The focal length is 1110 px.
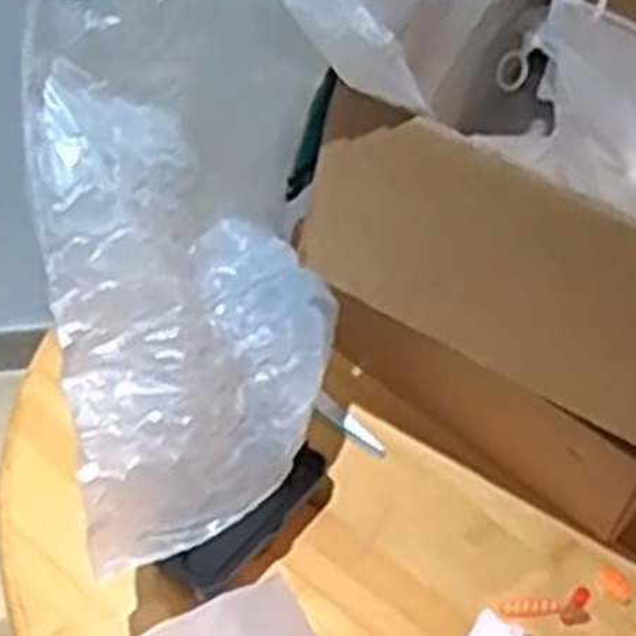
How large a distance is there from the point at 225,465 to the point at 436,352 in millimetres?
179

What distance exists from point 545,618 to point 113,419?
263 mm

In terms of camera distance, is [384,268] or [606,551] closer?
[384,268]

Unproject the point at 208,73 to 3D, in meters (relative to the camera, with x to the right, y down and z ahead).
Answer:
(-0.057, -0.126, 0.582)

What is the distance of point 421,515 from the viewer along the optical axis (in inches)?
25.26

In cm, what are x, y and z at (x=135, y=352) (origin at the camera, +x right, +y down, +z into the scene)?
(-8.7, 1.7, 53.3)

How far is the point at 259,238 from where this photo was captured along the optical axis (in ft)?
2.075

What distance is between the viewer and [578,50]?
534 millimetres

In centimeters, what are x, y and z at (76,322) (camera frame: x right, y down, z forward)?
(-11.4, 0.2, 52.6)

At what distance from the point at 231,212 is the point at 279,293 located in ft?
0.218

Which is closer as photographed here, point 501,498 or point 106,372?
point 106,372

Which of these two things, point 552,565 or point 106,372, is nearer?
point 106,372

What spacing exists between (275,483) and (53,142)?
209 mm

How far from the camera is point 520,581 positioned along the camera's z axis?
61.5 cm

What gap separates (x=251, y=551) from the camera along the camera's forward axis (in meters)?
0.607

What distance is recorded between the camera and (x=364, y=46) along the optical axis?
487 mm

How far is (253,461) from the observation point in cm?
57.0

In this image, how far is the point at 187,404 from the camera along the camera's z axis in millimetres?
534

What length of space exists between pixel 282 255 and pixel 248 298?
0.042m

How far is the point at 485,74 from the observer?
69.0 centimetres

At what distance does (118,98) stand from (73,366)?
134 millimetres
